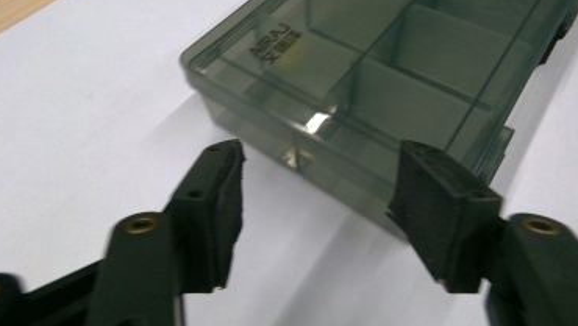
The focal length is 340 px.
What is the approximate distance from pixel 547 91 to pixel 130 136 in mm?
241

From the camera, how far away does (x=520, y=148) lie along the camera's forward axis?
0.173 metres

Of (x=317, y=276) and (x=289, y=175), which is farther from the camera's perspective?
(x=289, y=175)

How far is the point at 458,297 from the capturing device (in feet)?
0.451

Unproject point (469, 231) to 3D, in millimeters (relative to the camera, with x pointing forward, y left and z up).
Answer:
(75, -40, -15)

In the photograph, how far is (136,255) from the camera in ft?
0.204

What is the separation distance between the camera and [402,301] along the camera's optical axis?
0.138 meters

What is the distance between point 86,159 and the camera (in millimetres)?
188

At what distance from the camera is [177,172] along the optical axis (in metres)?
0.180

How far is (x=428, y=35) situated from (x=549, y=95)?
0.267ft

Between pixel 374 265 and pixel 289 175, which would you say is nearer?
pixel 374 265

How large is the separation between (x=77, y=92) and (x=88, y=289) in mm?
190

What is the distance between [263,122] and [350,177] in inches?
1.74

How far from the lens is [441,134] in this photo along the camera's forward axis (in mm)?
153

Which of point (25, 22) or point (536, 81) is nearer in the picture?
point (536, 81)

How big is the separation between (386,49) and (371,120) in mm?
40

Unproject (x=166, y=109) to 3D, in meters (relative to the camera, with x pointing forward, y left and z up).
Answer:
(0.204, 0.073, 0.032)

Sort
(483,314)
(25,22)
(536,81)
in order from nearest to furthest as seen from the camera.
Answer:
(483,314)
(536,81)
(25,22)

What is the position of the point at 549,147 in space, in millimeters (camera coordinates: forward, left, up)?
(172, -135, 8)

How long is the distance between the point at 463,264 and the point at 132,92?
0.205 m

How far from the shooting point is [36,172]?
186mm

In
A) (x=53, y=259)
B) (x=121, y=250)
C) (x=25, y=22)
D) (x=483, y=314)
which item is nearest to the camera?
(x=121, y=250)

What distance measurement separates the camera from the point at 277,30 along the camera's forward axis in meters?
0.176
